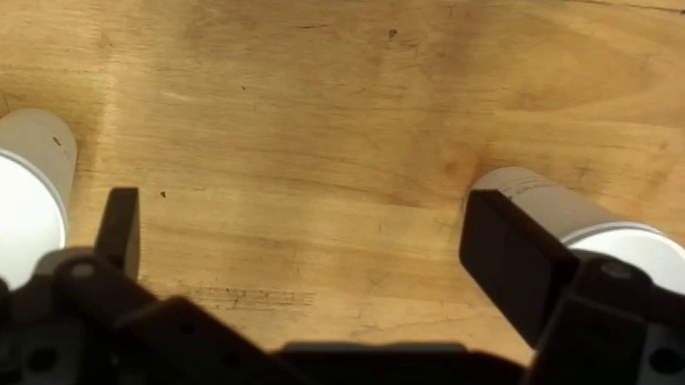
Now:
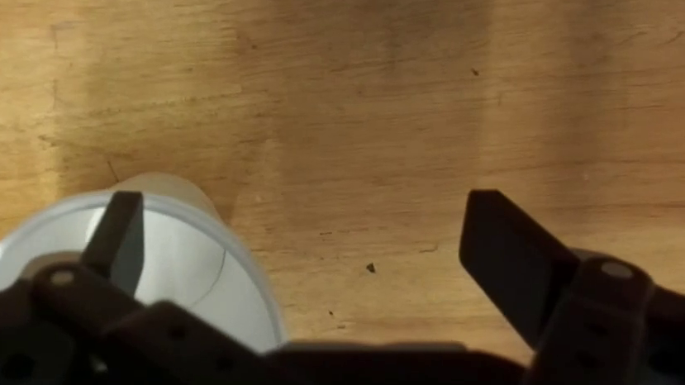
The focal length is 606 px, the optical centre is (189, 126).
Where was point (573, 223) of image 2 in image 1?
[285, 188]
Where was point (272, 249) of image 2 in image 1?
[103, 172]
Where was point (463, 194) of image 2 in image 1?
[227, 160]
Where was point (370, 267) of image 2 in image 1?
[163, 193]
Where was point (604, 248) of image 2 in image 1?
[301, 205]
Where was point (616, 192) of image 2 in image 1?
[313, 174]
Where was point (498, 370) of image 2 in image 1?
on the gripper
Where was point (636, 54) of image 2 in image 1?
[337, 96]
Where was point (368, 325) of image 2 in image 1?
[156, 228]
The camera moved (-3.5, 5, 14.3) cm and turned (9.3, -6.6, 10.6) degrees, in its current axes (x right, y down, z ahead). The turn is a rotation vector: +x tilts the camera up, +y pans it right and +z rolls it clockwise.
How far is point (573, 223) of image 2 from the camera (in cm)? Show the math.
Match in image 1: (285, 188)
Lens distortion: small
Corrected for the turn = (285, 188) rotated by (-9.3, 6.6, -10.6) degrees = (382, 266)
Disparity in x = 382 - 573 = -191 px
Pixels from centre = 382 - 189 = 193 px
Depth = (focal length * move right - pixels from centre * move ahead) / disparity = (606 * (-3.5) - 193 * 14.3) / (-191) = (-2121 - 2759.9) / (-191) = -4880.9 / (-191) = 25.6 cm
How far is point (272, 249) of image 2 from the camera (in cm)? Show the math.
Match in image 1: (103, 172)
Lens distortion: small
Corrected for the turn = (103, 172) rotated by (-9.3, 6.6, -10.6) degrees = (191, 281)
Disparity in x = 191 - 272 = -81 px
Pixels from centre = 191 - 189 = 2 px
Depth = (focal length * move right - pixels from centre * move ahead) / disparity = (606 * (-3.5) - 2 * 14.3) / (-81) = (-2121 - 28.6) / (-81) = -2149.6 / (-81) = 26.5 cm
